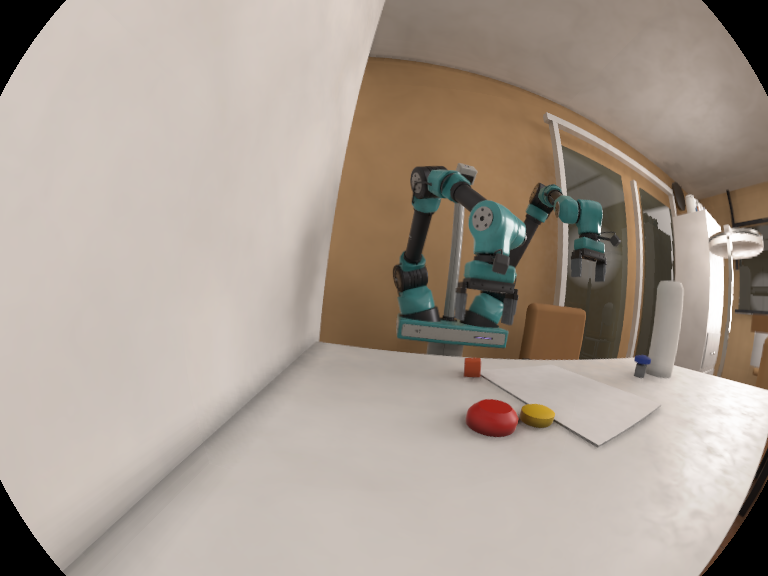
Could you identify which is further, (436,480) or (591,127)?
(591,127)

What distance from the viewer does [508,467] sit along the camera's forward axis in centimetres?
19.1

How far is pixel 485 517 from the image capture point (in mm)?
128

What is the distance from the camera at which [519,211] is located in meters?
1.53

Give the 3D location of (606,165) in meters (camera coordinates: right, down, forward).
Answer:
(2.032, -1.118, 1.549)

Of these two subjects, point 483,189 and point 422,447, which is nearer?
point 422,447

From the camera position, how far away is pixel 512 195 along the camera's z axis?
1.53 meters

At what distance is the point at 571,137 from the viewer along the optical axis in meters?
1.54

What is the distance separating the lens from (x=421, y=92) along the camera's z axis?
4.951 ft

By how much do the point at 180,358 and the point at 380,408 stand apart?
9.89 inches

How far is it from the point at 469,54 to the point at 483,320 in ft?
6.38

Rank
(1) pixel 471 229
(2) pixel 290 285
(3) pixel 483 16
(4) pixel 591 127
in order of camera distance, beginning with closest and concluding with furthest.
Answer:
(2) pixel 290 285 → (1) pixel 471 229 → (3) pixel 483 16 → (4) pixel 591 127

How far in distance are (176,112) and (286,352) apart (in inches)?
15.25

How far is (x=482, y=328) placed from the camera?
1.02 meters

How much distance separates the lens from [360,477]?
17.7cm

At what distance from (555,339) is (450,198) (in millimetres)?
1023

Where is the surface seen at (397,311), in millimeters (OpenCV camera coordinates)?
(79, 138, 1515)

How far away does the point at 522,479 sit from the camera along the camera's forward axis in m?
0.17

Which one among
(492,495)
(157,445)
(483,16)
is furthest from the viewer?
(483,16)

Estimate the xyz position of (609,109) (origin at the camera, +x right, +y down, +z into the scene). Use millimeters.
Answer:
(2029, -1606, 1278)

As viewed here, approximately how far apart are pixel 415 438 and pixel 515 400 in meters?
0.22

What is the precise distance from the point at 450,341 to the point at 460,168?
78.6cm

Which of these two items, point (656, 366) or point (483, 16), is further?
point (483, 16)
